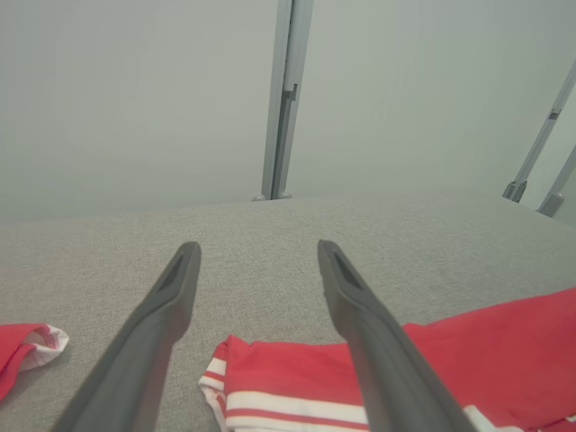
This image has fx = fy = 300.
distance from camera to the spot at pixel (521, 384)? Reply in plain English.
The camera sees the spot at pixel (521, 384) at a depth of 20 cm.
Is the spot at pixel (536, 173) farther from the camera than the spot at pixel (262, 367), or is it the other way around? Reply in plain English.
Given the spot at pixel (536, 173) and the spot at pixel (262, 367), the farther one from the lens is the spot at pixel (536, 173).
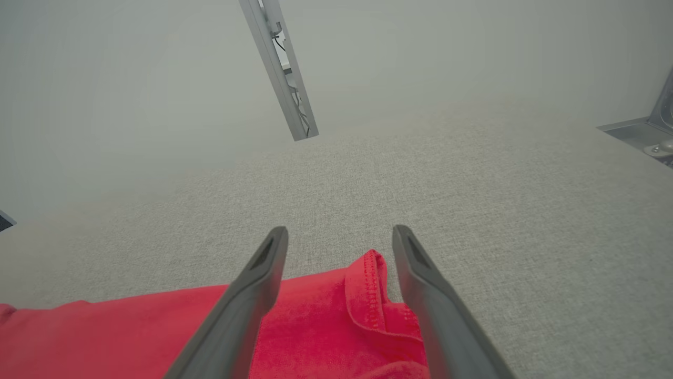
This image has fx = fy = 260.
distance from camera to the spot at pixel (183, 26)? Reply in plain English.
The camera sees the spot at pixel (183, 26) at a depth of 54 cm.
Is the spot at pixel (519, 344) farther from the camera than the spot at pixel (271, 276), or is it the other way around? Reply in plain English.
Given the spot at pixel (519, 344) and the spot at pixel (271, 276), the farther one from the lens is the spot at pixel (519, 344).
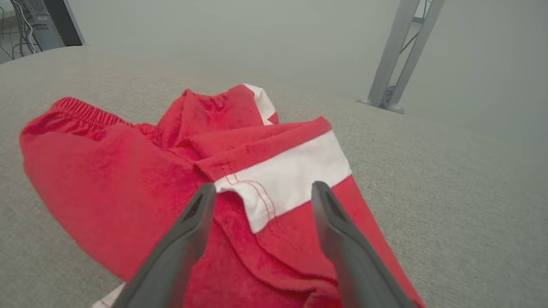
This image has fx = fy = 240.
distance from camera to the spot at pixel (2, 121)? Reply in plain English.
The camera sees the spot at pixel (2, 121) at a depth of 23 cm.
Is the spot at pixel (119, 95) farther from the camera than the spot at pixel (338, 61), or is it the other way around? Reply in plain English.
Given the spot at pixel (119, 95) and the spot at pixel (338, 61), the farther one from the lens is the spot at pixel (338, 61).
